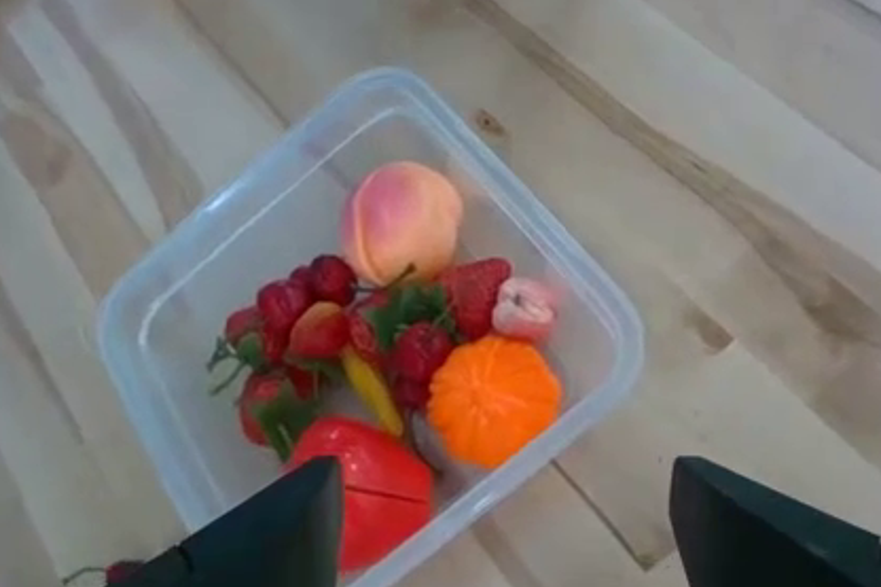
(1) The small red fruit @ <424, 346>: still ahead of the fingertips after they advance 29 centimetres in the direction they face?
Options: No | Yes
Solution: No
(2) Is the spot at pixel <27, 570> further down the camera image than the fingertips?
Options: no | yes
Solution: yes
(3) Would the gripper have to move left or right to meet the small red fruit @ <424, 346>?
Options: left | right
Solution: left
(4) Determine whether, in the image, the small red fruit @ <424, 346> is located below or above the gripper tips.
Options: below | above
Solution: above
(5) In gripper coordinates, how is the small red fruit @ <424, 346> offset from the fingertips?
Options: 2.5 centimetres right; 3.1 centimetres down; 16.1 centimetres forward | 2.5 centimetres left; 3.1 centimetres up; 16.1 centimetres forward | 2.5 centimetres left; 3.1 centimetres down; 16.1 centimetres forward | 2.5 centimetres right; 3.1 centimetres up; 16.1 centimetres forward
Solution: 2.5 centimetres left; 3.1 centimetres down; 16.1 centimetres forward
